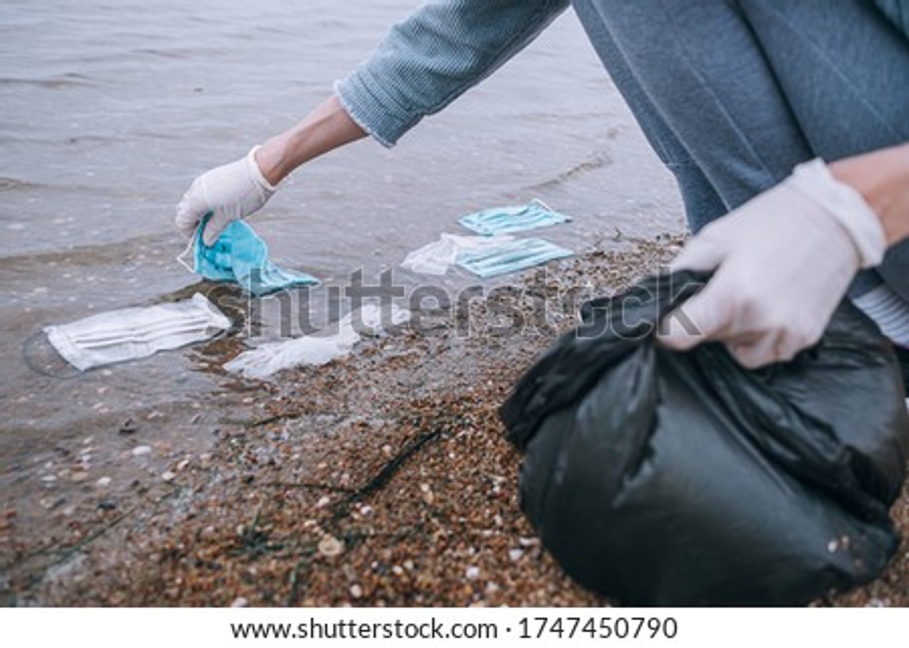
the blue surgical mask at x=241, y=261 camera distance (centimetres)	108.5
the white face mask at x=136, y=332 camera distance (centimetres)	100.5
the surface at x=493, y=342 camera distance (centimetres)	103.3
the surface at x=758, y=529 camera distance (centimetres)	67.8
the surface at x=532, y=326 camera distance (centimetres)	106.8
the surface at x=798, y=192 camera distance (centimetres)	69.6
